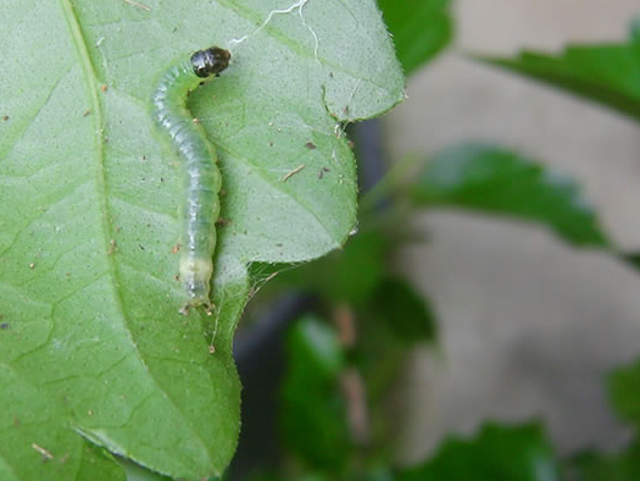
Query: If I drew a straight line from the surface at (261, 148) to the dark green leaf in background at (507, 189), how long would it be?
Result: 15.4 cm.
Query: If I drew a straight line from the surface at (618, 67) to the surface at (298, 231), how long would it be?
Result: 8.0 cm.
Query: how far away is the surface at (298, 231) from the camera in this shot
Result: 13.7 cm.
